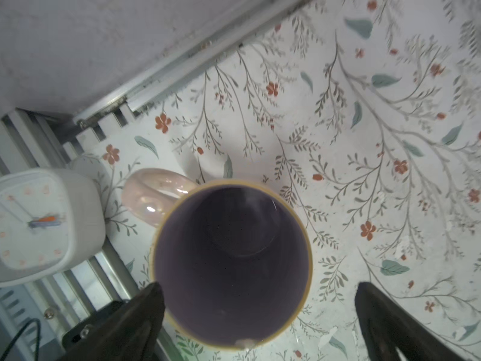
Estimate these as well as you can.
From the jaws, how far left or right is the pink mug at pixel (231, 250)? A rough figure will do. Left 37 millimeters.
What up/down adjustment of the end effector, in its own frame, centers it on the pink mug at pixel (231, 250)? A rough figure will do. Down 75 millimeters.
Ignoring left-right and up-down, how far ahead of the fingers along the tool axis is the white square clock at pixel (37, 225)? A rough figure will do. Approx. 83 millimeters.
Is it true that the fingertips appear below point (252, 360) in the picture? No.
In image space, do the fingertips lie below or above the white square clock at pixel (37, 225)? Below.
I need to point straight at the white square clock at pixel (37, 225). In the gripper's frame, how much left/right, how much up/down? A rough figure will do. Left 207 millimeters, then down 30 millimeters.
